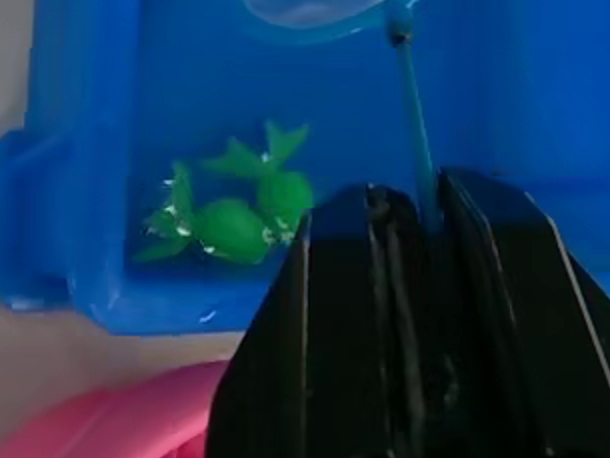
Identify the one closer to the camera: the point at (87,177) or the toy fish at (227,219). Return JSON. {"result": "point at (87,177)"}
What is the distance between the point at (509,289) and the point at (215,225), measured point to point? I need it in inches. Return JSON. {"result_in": 7.1}
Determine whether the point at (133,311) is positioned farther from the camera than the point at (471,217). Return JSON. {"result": true}
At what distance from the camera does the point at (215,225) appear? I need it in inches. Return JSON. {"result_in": 9.5}
